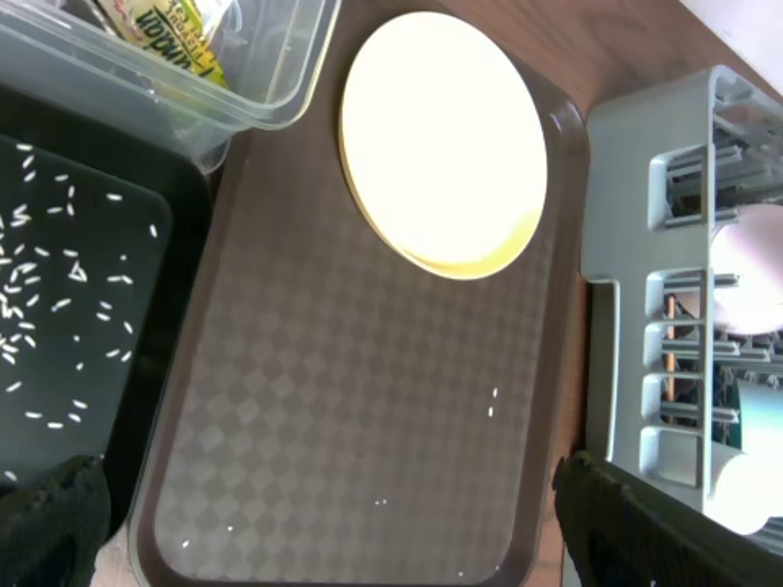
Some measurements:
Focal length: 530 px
(1) gripper pushed 8 centimetres where it points... still short of the brown tray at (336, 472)? True or false?
Solution: True.
